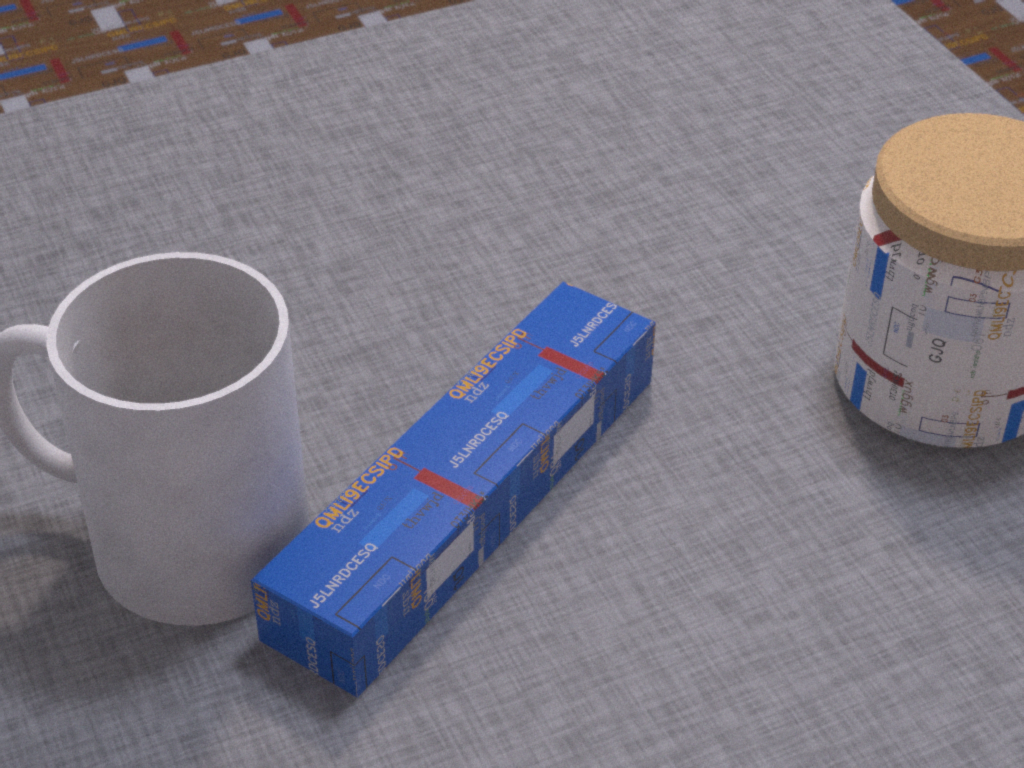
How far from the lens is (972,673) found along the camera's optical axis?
63.2 cm

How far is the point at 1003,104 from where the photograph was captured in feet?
2.903

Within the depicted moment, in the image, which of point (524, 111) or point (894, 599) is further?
point (524, 111)

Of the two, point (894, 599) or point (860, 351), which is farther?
point (860, 351)

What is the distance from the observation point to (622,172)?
2.765 feet

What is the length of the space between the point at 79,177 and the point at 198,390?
0.687 ft

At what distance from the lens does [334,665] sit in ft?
2.027

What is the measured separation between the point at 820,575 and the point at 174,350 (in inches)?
9.74

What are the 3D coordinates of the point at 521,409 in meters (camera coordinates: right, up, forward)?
(0.004, -0.009, 0.678)

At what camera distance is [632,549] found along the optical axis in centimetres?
67.3

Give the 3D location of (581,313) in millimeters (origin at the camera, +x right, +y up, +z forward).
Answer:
(27, 28, 718)

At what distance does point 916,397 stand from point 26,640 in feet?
1.110

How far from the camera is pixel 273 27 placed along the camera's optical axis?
2.362 metres

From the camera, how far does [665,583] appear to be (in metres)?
0.661

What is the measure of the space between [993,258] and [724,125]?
0.249m

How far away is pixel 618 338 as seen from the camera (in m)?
0.708

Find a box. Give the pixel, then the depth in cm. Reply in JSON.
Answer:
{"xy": [452, 488], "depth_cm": 64.8}

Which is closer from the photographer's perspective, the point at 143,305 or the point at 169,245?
the point at 143,305
